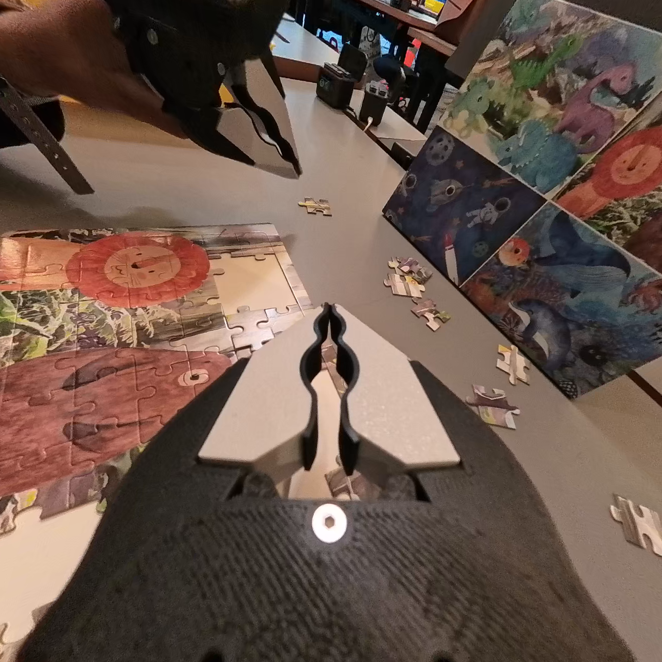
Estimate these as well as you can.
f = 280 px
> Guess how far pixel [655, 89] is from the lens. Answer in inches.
Approximately 8.0 in.
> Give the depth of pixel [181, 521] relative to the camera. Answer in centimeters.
It's about 5.4 cm away.
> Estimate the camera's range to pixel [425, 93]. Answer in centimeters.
It's roughly 219.3 cm from the lens.
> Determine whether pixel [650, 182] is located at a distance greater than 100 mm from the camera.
Yes.
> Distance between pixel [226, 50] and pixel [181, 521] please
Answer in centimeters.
Close to 18.9 cm.
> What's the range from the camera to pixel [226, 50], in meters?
Close to 0.132 m.
